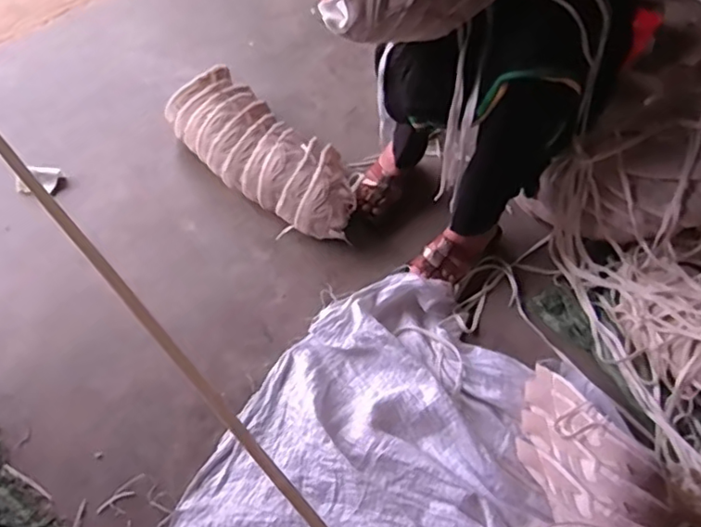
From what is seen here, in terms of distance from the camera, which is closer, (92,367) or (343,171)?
(92,367)

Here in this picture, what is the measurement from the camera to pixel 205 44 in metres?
1.667

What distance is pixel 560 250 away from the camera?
46.80 inches

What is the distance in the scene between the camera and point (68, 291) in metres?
1.146

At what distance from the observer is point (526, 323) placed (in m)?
1.149

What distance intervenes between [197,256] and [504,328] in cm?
63.7

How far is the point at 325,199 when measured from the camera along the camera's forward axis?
1.154 meters

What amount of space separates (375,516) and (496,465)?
219mm

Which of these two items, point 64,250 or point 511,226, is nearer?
point 64,250

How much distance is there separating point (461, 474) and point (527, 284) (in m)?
0.425

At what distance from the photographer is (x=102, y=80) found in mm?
1561

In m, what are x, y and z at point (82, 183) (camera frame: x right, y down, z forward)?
(-0.605, -0.181, 1.334)

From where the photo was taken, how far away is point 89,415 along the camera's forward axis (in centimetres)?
99.8

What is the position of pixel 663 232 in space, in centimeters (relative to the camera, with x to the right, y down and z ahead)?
(53.7, -5.3, 101.2)

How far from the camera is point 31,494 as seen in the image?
0.912 metres

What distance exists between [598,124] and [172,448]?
0.907m

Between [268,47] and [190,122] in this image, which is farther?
[268,47]

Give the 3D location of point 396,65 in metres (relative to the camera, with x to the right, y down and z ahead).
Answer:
(0.075, -0.322, 0.958)

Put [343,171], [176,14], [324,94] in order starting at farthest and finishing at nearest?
1. [176,14]
2. [324,94]
3. [343,171]

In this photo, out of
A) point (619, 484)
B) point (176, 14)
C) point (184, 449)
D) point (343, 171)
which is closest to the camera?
point (619, 484)

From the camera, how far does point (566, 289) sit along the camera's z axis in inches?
46.34

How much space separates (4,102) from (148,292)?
2.387 feet

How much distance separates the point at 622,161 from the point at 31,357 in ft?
3.566
